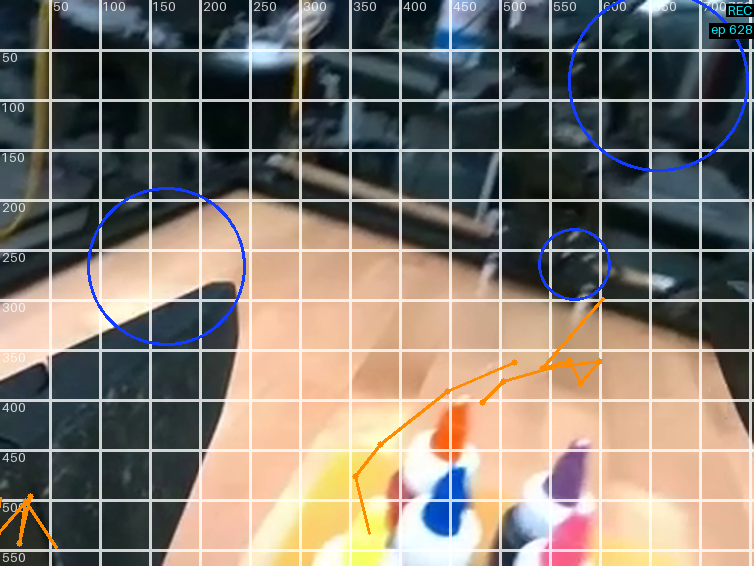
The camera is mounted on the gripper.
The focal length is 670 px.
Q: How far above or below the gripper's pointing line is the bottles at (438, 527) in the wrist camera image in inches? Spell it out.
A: Down five inches
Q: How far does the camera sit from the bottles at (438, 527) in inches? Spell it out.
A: Nine inches
